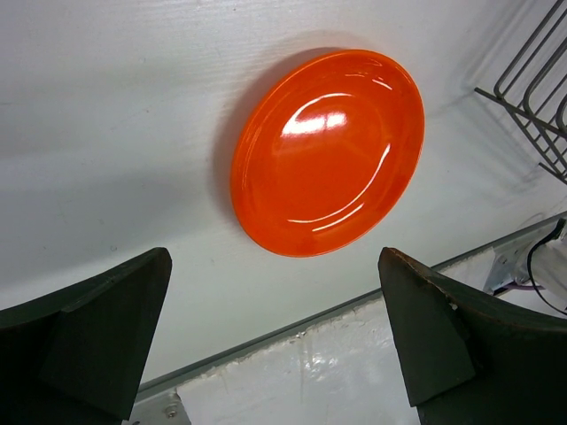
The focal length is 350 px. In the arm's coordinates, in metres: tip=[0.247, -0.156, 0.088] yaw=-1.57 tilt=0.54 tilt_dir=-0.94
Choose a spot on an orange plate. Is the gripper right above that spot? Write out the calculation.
Orange plate: pixel (330, 146)
Spot straight below the gripper: (215, 174)
Offset right in the image ≈ 0.079 m
Offset up in the image ≈ 0.006 m
Image right, in the arm's axes = (cos(yaw), sin(yaw)) = (cos(-1.57), sin(-1.57)) = (0.001, -1.000)
Image up, in the arm's axes = (-sin(yaw), cos(yaw)) = (1.000, 0.001)
Move = offset right × image right + offset up × image up = 0.079 × (0.001, -1.000) + 0.006 × (1.000, 0.001) = (0.006, -0.079) m
Target = tip + move = (0.247, -0.156) + (0.006, -0.079) = (0.253, -0.235) m
Length of the move = √(0.006² + (-0.079)²) = 0.079 m
Lined up (within 0.02 m)? 0.079 ≥ 0.02, so no
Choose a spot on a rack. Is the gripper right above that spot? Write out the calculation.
Rack: pixel (530, 88)
Spot straight below the gripper: (215, 174)
Offset right in the image ≈ 0.283 m
Offset up in the image ≈ 0.024 m
Image right, in the arm's axes = (cos(yaw), sin(yaw)) = (cos(-1.57), sin(-1.57)) = (0.001, -1.000)
Image up, in the arm's axes = (-sin(yaw), cos(yaw)) = (1.000, 0.001)
Move = offset right × image right + offset up × image up = 0.283 × (0.001, -1.000) + 0.024 × (1.000, 0.001) = (0.024, -0.283) m
Target = tip + move = (0.247, -0.156) + (0.024, -0.283) = (0.271, -0.439) m
Length of the move = √(0.024² + (-0.283)²) = 0.284 m
Lined up (within 0.02 m)? 0.284 ≥ 0.02, so no
